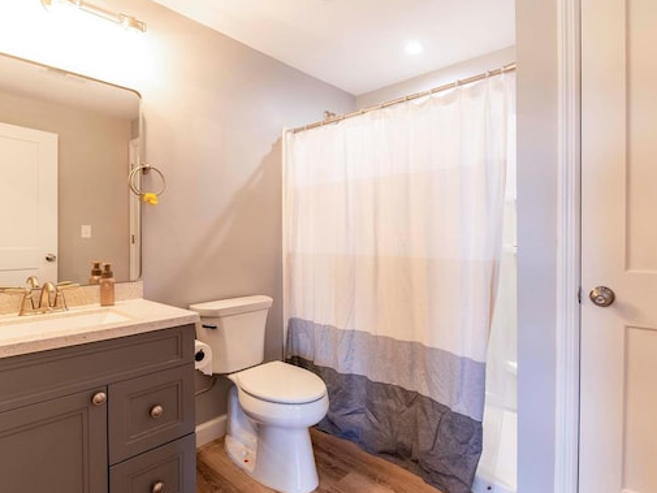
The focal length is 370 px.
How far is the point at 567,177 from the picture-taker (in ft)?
4.24

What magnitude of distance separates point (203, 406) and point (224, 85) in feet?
6.03

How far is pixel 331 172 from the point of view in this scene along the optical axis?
216 centimetres

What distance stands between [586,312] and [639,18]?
0.99 m

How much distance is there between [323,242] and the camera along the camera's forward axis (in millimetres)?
2202

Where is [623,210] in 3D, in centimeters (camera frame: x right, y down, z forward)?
(98, -12, 121)

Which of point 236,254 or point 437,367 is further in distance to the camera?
point 236,254

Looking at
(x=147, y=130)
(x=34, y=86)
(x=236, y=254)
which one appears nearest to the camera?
(x=34, y=86)

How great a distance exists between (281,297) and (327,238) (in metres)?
0.57

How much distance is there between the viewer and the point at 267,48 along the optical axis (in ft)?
7.47

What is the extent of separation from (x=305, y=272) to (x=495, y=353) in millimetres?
1169

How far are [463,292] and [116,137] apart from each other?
1761mm

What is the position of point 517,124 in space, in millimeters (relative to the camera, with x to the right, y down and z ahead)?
(733, -475, 1409)

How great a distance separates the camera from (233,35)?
2147 mm

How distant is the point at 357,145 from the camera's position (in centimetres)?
203

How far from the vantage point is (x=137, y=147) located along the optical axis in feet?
5.90

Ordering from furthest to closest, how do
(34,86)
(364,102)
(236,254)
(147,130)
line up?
(364,102), (236,254), (147,130), (34,86)

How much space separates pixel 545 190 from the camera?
1341 mm

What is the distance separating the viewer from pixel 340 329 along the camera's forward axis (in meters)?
2.13

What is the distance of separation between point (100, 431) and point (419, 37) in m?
2.41

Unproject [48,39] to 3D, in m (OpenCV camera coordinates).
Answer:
(-1.17, -0.87, 1.56)

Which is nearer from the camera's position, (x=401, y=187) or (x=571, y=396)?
(x=571, y=396)
